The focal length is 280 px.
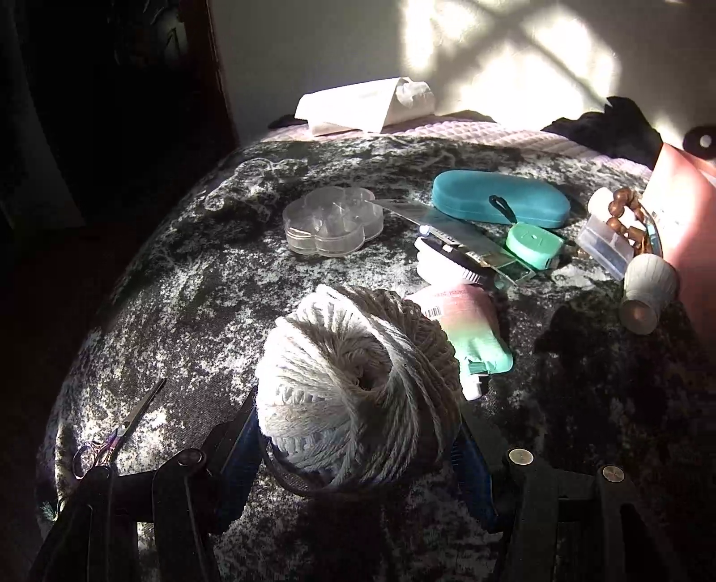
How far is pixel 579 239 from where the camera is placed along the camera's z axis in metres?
0.27

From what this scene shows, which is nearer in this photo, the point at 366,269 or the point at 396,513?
the point at 396,513

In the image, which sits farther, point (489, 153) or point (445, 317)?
point (489, 153)

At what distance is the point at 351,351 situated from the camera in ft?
0.25

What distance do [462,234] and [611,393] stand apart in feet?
0.60

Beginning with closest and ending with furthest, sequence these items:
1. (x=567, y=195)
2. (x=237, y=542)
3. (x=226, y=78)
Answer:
(x=237, y=542)
(x=567, y=195)
(x=226, y=78)

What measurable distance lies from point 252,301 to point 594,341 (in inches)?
11.14

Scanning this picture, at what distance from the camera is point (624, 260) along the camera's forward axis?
235 millimetres

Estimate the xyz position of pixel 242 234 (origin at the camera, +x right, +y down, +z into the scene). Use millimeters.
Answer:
(-118, -66, 312)

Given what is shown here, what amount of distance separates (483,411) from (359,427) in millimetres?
147

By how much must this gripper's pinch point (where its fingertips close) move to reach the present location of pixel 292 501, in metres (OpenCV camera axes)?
(-0.036, 0.079, 0.022)

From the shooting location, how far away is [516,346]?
0.692 ft

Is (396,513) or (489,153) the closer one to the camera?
(396,513)

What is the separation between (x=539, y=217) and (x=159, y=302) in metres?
0.39

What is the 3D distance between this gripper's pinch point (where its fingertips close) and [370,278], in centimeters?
14.1

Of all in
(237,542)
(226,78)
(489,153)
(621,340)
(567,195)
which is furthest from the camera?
(226,78)

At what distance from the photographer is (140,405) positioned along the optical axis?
191mm

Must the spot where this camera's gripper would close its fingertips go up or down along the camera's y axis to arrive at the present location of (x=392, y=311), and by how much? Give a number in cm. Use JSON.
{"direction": "up", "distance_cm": 3.2}

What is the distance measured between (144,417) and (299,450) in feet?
0.61

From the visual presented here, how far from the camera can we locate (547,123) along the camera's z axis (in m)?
0.56

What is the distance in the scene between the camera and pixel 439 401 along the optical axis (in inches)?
2.93

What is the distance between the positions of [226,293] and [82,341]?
173 millimetres

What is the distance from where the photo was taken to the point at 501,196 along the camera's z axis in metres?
0.29

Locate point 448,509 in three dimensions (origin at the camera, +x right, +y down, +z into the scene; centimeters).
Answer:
(5.1, 11.7, 14.6)

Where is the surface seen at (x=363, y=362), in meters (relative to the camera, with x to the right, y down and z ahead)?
(0.002, 0.015, 0.075)

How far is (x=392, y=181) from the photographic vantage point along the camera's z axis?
0.36 meters

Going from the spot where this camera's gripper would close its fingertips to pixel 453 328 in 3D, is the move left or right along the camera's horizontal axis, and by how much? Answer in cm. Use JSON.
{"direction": "right", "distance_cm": 6.4}
